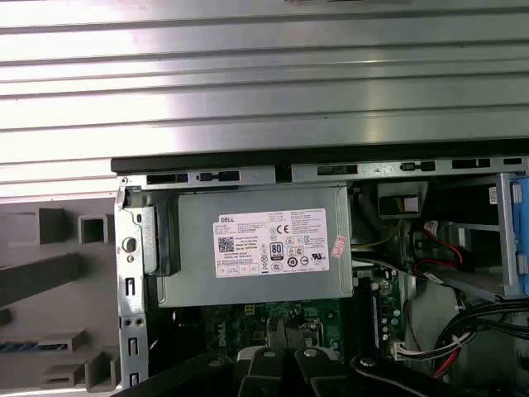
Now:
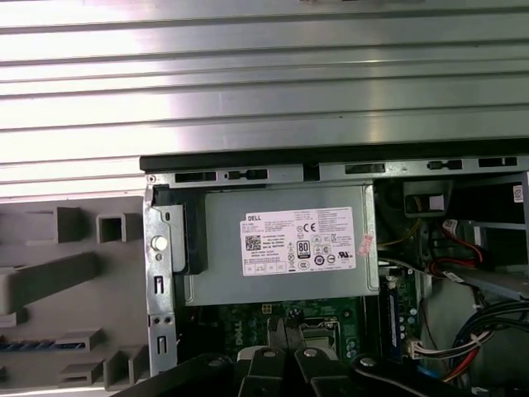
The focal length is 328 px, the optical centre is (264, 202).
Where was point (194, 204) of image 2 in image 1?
[167, 206]
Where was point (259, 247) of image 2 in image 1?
[232, 249]
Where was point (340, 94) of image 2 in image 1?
[324, 95]
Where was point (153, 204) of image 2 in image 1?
[124, 206]
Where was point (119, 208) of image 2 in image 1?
[101, 209]
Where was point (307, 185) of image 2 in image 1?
[280, 187]
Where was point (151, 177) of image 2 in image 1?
[123, 179]
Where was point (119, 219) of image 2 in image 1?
[101, 220]
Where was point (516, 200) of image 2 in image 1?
[491, 202]
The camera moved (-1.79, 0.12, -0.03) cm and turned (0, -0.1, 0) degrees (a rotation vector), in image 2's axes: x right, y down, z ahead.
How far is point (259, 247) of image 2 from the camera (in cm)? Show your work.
In image 1: (232, 249)
Lens distortion: small
With the camera's turn undone = (232, 249) rotated by (0, 0.1, 0) degrees = (233, 249)
Disparity in x = 233 − 259 = -26 px
Pixels from centre = 233 − 264 = -31 px
Depth = (focal length × move right − pixels from centre × move ahead) / disparity = (328 × (-1.79) − (-31) × (-0.03)) / (-26) = (-587.12 − 0.93) / (-26) = -588.05 / (-26) = 22.6 cm
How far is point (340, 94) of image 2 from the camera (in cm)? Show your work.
In image 1: (324, 95)
Lens distortion: small
With the camera's turn undone = (324, 95) rotated by (0, 0.1, 0) degrees = (325, 95)
Disparity in x = 325 − 340 = -15 px
Pixels from centre = 325 − 264 = 61 px
Depth = (focal length × move right − pixels from centre × move ahead) / disparity = (328 × (-1.79) − 61 × (-0.03)) / (-15) = (-587.12 − (-1.83)) / (-15) = -585.29 / (-15) = 39.0 cm
